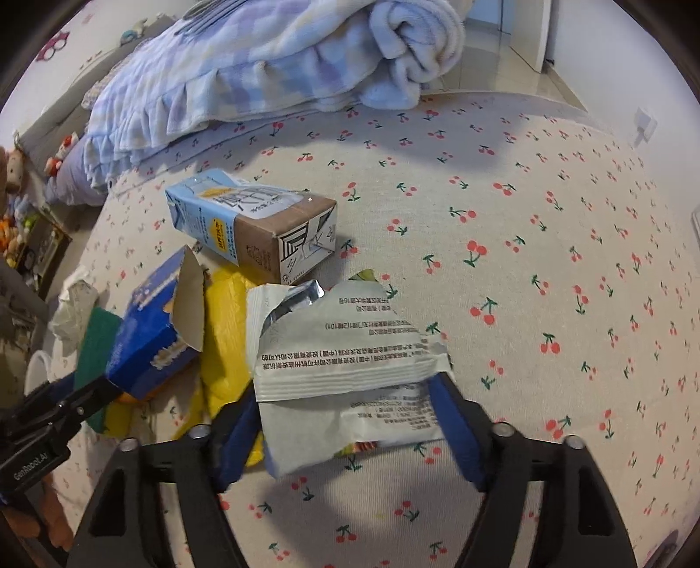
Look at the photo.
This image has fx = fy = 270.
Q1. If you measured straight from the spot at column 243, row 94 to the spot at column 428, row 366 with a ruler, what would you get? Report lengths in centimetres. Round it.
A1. ~25 cm

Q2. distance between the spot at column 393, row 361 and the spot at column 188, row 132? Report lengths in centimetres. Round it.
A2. Best guess: 28 cm.

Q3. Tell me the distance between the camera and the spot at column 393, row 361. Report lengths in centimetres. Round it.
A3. 11 cm from the camera.

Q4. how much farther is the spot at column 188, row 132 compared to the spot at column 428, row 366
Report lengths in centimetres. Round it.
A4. About 8 cm.

